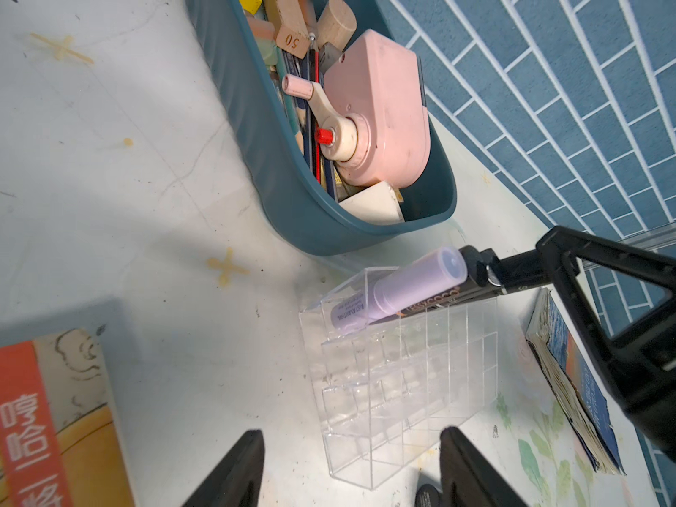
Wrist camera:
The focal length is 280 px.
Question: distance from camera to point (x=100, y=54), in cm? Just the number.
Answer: 17

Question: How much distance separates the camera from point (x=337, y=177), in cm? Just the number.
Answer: 21

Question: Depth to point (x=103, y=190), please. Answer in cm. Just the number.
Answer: 15

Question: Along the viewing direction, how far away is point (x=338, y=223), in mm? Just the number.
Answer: 154

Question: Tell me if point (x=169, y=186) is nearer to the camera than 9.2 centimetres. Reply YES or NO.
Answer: NO

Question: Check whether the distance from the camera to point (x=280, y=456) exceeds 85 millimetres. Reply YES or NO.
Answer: YES

